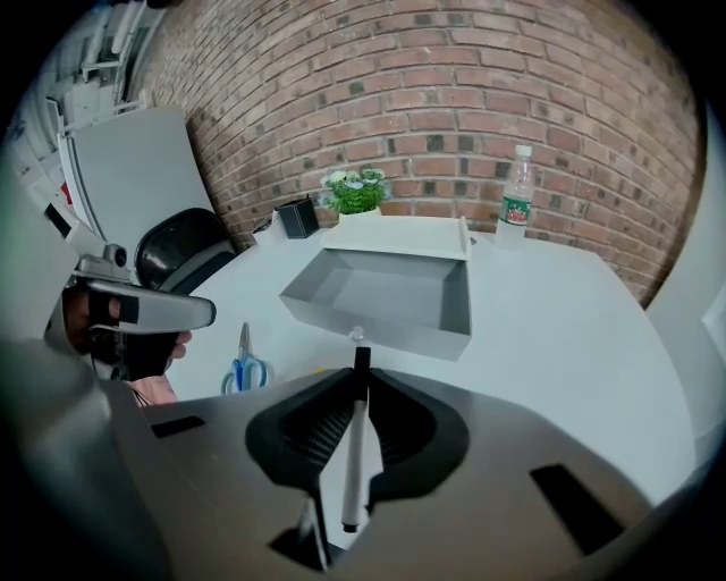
The range from the camera to the black pen holder at (297, 216) is 494 mm.
Between the potted plant at (355, 193) and the open grey box at (386, 297), the nearer to the camera turns out to be the open grey box.
Of the point at (440, 263) and the point at (441, 224), the more distant from the viewpoint is the point at (441, 224).
